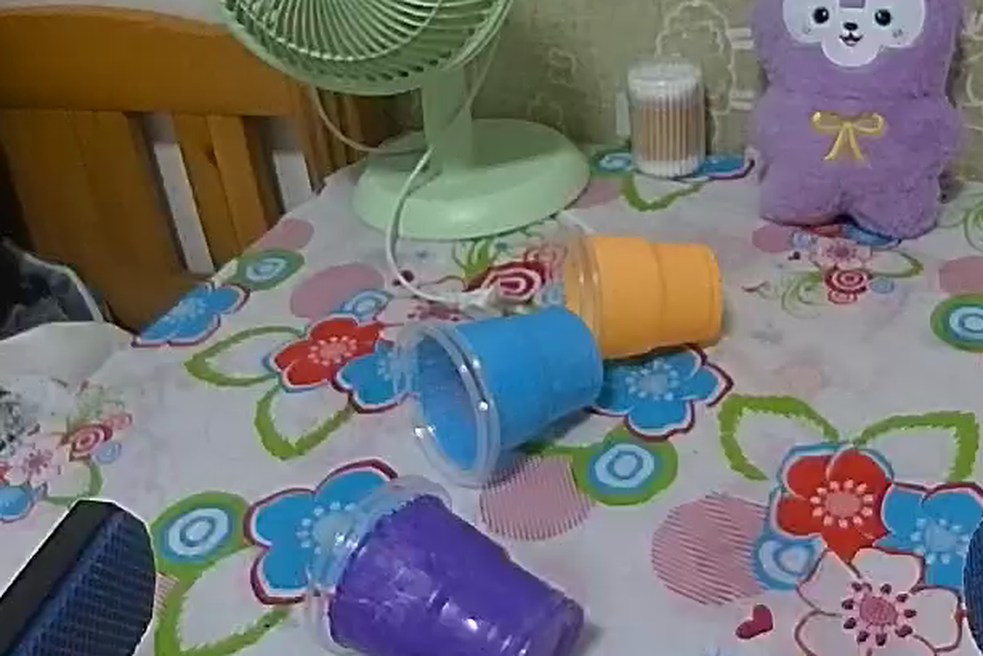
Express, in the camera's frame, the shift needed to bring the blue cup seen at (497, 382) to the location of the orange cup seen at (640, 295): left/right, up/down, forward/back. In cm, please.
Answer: Right by 6.8cm, up by 3.4cm, forward by 6.5cm
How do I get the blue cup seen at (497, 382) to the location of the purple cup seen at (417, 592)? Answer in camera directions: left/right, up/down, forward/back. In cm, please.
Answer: Left by 2.2cm, down by 5.7cm, back by 10.9cm
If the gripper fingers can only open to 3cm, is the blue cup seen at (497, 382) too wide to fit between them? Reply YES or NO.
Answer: YES
